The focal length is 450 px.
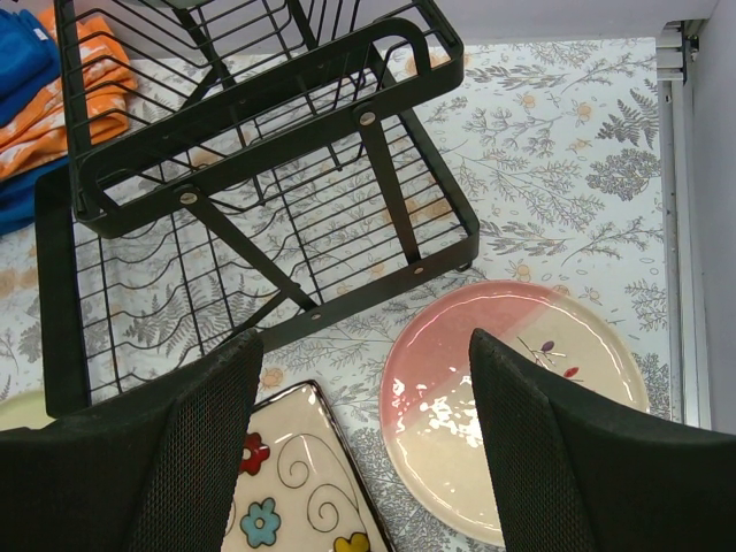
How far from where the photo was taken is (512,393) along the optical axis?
102mm

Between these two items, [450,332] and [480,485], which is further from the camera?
[450,332]

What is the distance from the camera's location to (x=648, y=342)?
370mm

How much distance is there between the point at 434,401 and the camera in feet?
1.25

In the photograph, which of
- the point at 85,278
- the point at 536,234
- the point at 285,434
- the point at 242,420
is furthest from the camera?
the point at 85,278

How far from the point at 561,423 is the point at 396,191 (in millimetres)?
216

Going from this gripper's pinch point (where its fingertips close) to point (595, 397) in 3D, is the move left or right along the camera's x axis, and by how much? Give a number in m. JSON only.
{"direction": "right", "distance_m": 0.046}

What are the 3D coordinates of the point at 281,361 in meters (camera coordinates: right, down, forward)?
(-0.084, 0.077, 0.433)

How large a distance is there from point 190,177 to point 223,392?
137mm

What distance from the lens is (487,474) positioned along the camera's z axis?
0.35m

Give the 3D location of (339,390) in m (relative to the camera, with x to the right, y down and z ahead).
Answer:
(-0.026, 0.099, 0.410)

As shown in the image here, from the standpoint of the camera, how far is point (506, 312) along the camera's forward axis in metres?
0.40

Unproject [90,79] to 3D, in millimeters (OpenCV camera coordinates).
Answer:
(-370, -267, 594)

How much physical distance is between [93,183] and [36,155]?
0.49 metres

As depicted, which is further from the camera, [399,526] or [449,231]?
[449,231]

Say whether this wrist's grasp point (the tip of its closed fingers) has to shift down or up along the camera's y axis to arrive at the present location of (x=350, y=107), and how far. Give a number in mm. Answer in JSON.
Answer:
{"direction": "up", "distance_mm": 100}

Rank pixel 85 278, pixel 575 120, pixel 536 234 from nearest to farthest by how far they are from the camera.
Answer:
1. pixel 536 234
2. pixel 575 120
3. pixel 85 278

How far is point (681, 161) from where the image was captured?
0.43 metres

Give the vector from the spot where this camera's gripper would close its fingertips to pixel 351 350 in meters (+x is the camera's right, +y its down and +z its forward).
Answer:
(-0.015, 0.045, 0.273)

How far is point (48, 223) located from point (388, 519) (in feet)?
1.52

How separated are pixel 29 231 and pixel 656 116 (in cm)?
74.2

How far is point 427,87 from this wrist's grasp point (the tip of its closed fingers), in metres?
0.13

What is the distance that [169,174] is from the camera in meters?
0.53

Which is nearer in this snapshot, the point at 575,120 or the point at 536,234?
the point at 536,234

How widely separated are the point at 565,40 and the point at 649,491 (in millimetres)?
587

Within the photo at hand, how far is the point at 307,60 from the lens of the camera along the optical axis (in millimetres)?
193

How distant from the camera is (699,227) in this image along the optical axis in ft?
1.35
